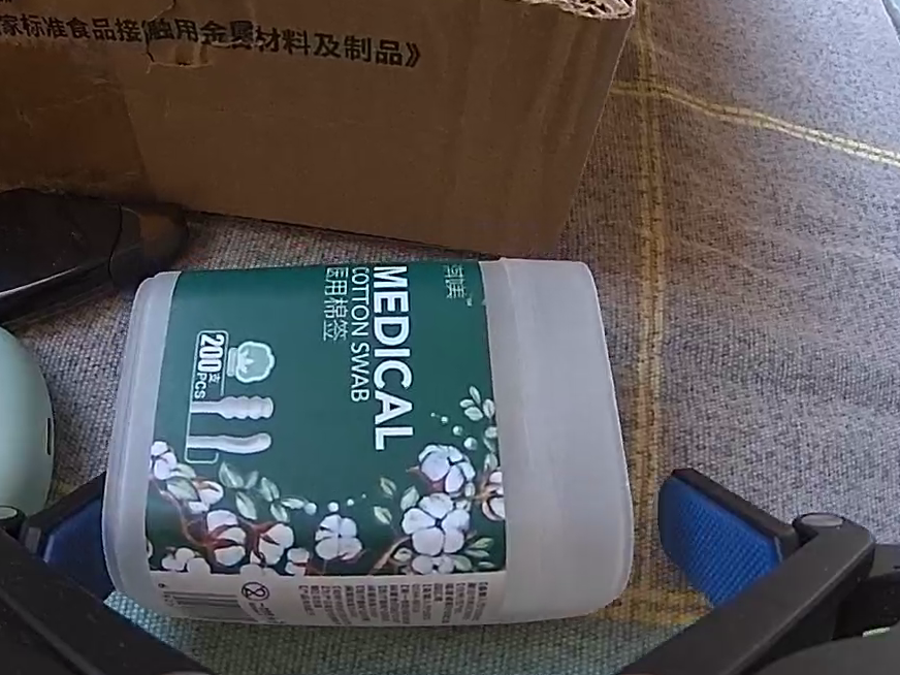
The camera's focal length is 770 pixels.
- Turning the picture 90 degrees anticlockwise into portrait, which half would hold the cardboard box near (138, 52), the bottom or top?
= bottom
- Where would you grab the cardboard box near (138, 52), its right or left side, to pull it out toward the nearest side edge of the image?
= left
